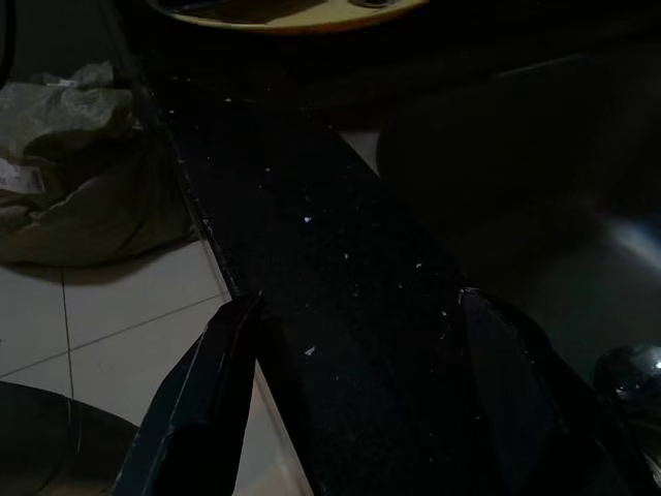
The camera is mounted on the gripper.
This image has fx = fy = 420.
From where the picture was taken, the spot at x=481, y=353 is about 96 millimeters away.
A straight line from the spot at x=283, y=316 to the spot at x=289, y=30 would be 167 millimeters long.
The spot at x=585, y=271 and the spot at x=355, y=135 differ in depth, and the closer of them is the spot at x=355, y=135.
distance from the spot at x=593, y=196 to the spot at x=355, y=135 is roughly 315 millimeters
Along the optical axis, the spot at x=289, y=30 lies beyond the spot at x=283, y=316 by 102 millimeters.
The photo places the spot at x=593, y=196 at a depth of 431 millimeters.
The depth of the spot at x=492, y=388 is 89 millimeters.
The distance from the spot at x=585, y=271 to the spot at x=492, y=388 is 403 millimeters.
